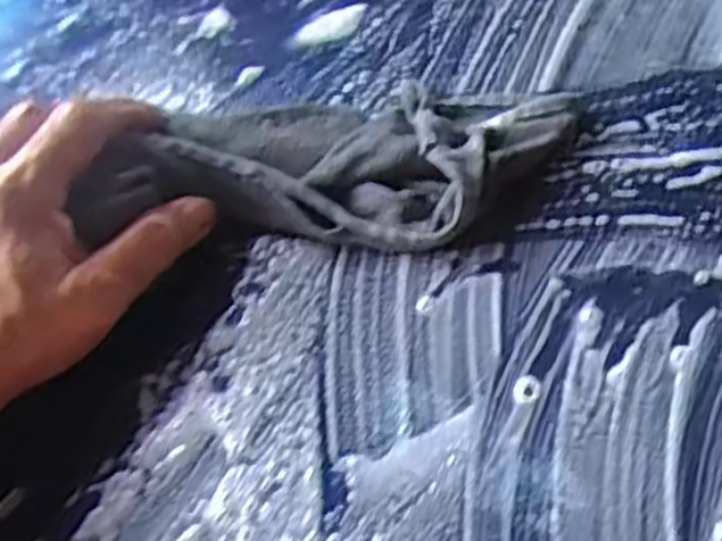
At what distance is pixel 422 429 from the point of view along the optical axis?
0.348 metres

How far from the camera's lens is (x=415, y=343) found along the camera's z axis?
14.50 inches

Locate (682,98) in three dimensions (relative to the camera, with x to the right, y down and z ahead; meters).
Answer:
(0.153, -0.082, 0.412)

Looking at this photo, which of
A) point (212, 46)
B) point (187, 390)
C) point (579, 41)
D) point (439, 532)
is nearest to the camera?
point (439, 532)

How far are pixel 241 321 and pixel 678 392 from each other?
0.613 ft

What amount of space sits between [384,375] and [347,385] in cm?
1.6

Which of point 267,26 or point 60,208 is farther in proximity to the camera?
point 267,26

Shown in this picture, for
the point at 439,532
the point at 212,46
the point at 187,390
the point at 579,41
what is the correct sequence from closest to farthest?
the point at 439,532 < the point at 187,390 < the point at 579,41 < the point at 212,46

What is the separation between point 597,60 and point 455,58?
73 mm

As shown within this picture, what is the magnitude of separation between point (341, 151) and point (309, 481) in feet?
0.501

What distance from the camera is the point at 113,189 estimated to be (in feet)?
1.290

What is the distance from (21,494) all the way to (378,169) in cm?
21.1

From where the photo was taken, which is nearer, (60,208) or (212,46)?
(60,208)

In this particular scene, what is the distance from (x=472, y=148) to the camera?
0.394 metres

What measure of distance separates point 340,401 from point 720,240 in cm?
17.3

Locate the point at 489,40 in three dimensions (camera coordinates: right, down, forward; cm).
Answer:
(6.8, -12.2, 46.3)

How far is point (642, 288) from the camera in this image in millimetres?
360

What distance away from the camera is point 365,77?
46.3 centimetres

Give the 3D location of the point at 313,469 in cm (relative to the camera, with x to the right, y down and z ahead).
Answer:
(-1.9, 7.9, 35.1)

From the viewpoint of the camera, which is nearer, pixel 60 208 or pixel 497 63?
pixel 60 208

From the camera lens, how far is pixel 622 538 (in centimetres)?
30.8

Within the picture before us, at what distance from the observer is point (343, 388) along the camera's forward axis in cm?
36.4

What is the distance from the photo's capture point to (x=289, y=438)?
361 mm
